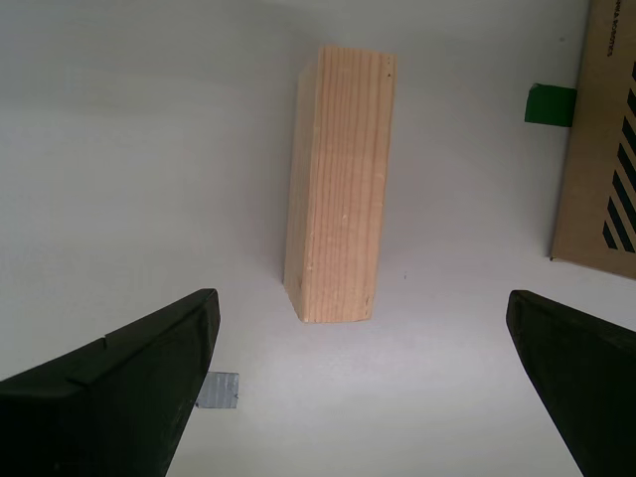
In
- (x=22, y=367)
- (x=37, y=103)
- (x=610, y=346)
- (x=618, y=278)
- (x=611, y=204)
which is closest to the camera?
(x=610, y=346)

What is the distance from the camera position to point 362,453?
0.875 feet

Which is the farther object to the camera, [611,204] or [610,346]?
[611,204]

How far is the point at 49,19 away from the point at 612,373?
9.96 inches

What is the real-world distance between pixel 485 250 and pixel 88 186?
0.24m

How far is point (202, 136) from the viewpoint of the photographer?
20.9cm

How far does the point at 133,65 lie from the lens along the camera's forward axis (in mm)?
196

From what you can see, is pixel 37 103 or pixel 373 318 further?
pixel 373 318

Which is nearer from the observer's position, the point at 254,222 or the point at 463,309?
the point at 254,222

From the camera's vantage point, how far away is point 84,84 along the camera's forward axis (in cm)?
19.3

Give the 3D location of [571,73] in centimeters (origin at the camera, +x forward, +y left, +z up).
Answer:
(25.8, -16.4, 11.2)

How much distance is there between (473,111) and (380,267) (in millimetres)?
115

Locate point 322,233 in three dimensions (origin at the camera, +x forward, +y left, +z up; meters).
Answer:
(0.175, 0.001, 0.004)

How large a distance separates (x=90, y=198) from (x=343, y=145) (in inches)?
5.33

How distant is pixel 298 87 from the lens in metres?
0.22

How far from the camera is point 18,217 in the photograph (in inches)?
7.75

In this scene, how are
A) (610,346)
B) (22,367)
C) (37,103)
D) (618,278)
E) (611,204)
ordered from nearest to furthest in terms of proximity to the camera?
(610,346), (37,103), (22,367), (611,204), (618,278)

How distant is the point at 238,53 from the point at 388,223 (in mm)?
128

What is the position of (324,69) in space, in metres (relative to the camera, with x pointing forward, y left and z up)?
(0.165, 0.001, 0.073)

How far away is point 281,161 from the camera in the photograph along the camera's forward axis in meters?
0.22

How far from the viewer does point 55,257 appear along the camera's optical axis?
204 millimetres

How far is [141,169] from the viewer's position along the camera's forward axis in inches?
8.09

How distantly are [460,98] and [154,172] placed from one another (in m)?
0.18
